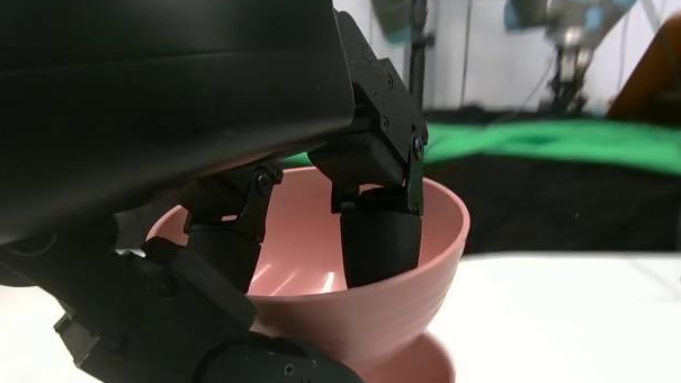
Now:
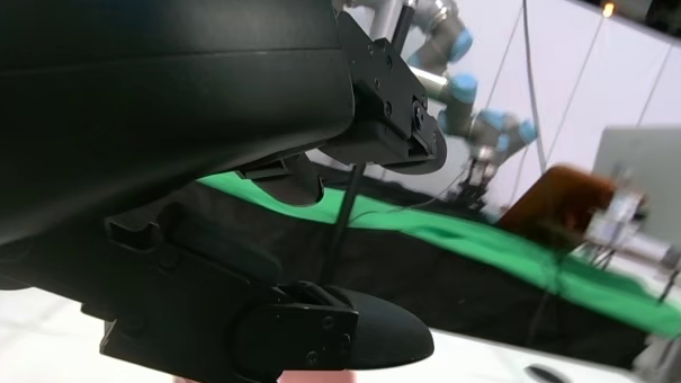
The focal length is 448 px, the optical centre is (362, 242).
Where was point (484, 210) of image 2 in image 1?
[587, 107]
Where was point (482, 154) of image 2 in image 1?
[569, 40]
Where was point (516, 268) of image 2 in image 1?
[641, 158]
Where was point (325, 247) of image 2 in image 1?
hidden
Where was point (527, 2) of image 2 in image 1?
out of view
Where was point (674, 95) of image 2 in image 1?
out of view
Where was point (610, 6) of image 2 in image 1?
out of view
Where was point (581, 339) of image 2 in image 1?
out of view
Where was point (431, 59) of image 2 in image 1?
out of view
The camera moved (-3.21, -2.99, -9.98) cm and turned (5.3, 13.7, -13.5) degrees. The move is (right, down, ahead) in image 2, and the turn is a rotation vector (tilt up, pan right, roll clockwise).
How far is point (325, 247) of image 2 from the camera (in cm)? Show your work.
Same point in image 1: hidden, so can't triangulate
Depth ≈ 86.0 cm
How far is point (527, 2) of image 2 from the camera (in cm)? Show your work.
Same point in image 1: out of view, so can't triangulate
Depth ≈ 187.8 cm
